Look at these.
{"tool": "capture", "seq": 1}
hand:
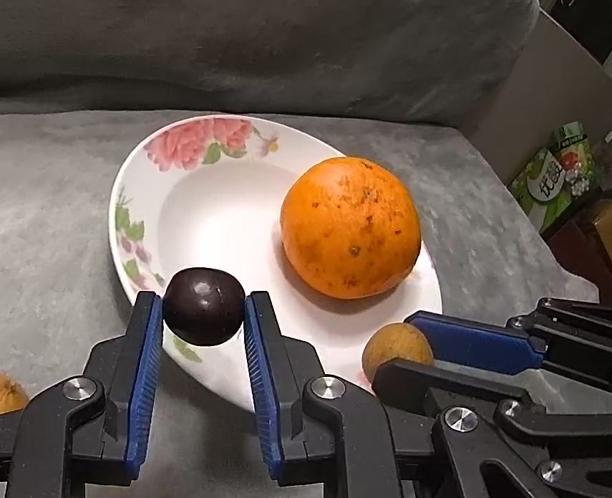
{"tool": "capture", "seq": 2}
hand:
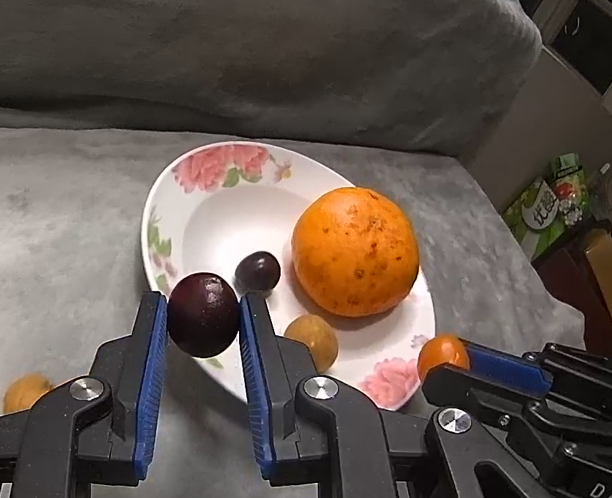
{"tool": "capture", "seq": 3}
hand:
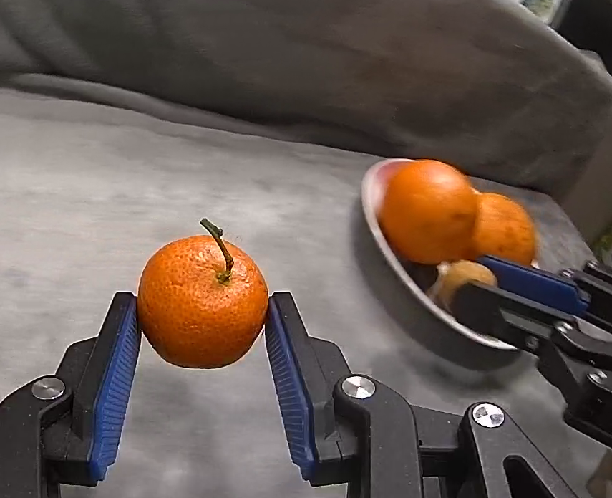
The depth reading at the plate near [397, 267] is 10.2 inches.
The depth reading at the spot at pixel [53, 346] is 6.5 inches.
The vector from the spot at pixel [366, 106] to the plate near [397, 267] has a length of 6.4 inches.
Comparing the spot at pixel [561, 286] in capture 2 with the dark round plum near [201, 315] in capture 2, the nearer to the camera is the dark round plum near [201, 315] in capture 2.
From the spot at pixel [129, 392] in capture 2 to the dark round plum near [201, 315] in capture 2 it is 1.6 inches.
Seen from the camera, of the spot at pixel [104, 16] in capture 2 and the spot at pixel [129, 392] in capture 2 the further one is the spot at pixel [104, 16] in capture 2.
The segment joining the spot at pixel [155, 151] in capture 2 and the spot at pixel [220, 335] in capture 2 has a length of 7.3 inches.
